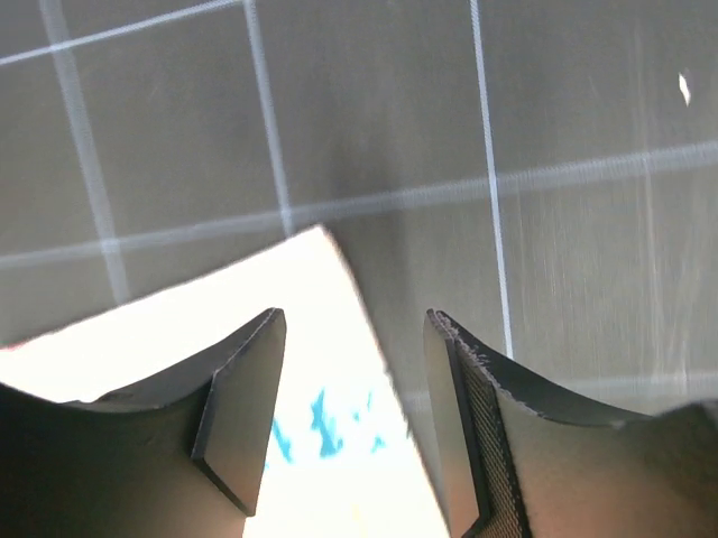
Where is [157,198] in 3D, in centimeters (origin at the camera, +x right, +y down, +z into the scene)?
(-11.1, -3.8, 24.0)

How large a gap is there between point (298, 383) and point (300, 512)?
0.086 meters

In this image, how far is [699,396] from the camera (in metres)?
0.212

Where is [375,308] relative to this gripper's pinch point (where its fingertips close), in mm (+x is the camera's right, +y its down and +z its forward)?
(10, 3, 81)

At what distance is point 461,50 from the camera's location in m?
0.200

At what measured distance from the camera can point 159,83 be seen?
0.227 m

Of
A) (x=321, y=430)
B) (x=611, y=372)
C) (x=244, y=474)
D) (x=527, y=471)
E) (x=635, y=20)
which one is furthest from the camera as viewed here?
(x=321, y=430)

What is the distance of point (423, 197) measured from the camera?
0.707 ft

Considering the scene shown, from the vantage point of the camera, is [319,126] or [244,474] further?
[319,126]

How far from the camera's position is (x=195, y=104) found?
0.226 meters

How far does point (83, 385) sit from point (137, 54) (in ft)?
0.651

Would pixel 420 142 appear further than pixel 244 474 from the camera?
Yes

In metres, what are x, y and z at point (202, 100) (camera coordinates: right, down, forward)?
(-0.081, -0.086, 0.225)

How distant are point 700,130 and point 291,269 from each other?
0.656 feet

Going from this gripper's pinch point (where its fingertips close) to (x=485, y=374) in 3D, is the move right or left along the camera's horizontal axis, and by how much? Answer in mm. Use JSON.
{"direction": "right", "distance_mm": 28}

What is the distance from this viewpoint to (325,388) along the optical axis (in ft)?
0.796

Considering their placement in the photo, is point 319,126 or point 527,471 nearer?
point 527,471

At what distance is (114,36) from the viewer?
0.741 feet

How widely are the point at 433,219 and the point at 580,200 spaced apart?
68 millimetres

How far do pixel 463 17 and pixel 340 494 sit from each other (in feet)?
0.856

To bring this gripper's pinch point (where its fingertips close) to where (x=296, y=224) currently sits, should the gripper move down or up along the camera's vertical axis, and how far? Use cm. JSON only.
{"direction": "up", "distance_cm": 4.1}

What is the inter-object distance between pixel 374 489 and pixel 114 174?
0.756 ft

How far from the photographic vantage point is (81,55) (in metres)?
0.231

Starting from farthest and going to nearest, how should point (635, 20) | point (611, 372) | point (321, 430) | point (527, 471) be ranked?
point (321, 430)
point (611, 372)
point (635, 20)
point (527, 471)

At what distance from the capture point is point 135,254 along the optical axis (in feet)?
0.816

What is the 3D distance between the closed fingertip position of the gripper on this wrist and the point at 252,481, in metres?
0.060

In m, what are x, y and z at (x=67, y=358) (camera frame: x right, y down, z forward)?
(-0.182, 0.056, 0.270)
